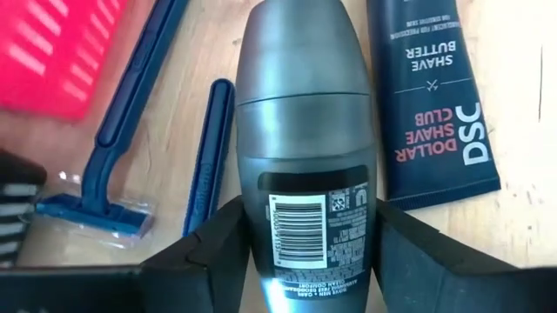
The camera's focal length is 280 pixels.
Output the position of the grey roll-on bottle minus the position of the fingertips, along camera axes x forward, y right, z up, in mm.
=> (-37, -4, 24)
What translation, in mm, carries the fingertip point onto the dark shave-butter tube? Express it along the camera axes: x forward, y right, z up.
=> (-8, 45, 42)
